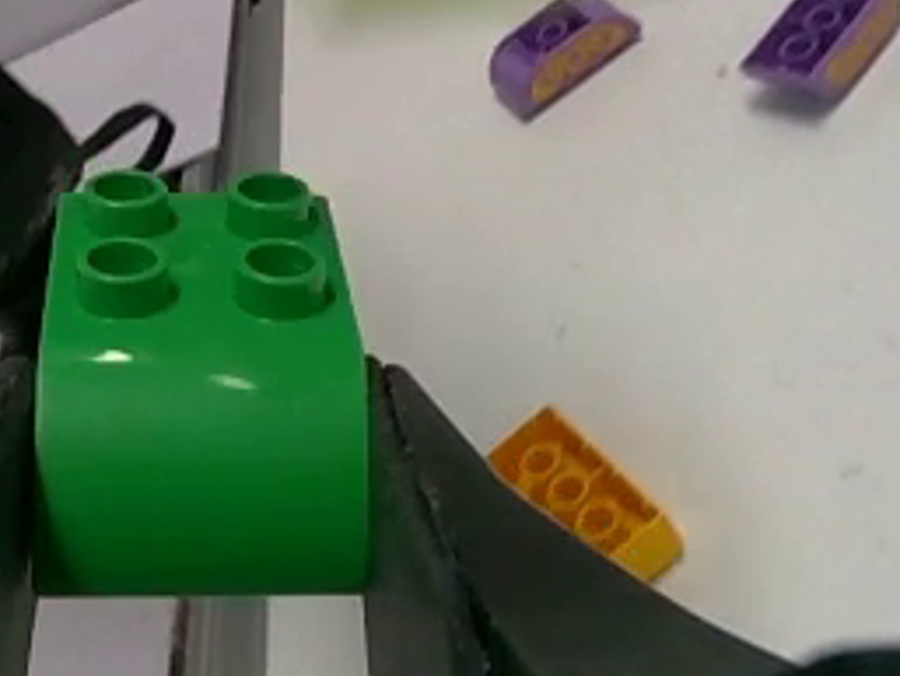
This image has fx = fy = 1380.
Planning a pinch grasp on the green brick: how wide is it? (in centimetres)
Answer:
about 3.2 cm
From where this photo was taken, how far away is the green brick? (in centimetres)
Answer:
about 13.0 cm
